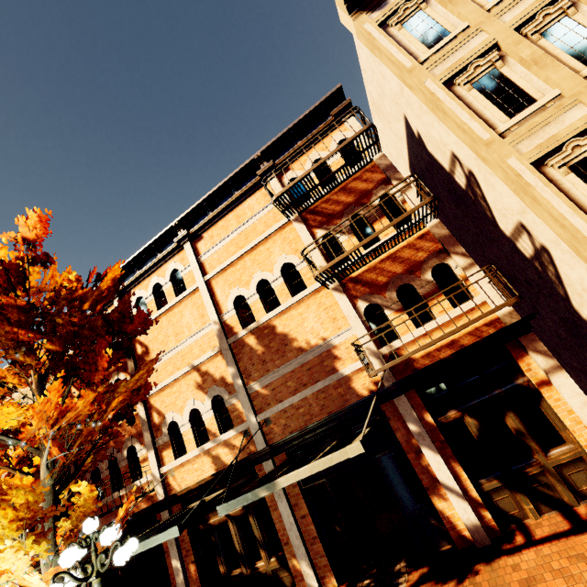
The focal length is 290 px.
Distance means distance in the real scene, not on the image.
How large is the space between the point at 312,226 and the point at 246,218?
8.41ft

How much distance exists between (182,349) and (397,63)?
1071cm

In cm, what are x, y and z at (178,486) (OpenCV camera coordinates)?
(-360, 604, 919)

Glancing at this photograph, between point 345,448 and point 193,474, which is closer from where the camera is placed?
point 345,448

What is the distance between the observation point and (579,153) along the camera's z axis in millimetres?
5844

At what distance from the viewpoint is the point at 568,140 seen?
5969mm

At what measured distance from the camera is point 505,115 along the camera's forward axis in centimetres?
662

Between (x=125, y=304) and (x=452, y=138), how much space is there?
32.0 feet

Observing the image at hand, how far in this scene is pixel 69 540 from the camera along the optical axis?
17.4 feet

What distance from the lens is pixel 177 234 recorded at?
11430 millimetres

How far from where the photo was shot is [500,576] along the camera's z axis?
16.3 ft

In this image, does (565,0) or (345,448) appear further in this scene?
(565,0)

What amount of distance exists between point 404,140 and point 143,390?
1206cm

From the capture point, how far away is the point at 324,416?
780 centimetres

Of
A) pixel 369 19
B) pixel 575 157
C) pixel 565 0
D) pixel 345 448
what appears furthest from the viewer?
pixel 369 19

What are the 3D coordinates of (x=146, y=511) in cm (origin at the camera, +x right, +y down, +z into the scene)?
(-465, 688, 927)

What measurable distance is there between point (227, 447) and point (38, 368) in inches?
206

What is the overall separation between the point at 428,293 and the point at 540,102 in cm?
465

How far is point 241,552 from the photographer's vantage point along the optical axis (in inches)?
320

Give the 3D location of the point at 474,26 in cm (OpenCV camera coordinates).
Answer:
(441, -650, 714)

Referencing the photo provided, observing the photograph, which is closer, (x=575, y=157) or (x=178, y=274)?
(x=575, y=157)

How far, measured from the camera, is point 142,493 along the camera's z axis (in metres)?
9.00

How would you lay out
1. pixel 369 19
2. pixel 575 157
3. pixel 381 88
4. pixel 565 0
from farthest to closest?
pixel 381 88
pixel 369 19
pixel 565 0
pixel 575 157
